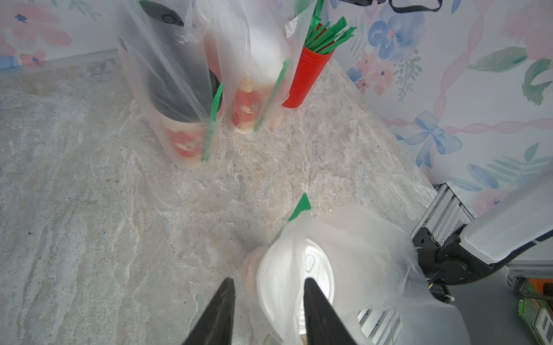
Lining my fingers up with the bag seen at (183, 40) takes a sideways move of 2.8 inches left.
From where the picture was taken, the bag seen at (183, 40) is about 6.2 inches away.
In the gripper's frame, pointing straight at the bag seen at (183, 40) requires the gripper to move up.
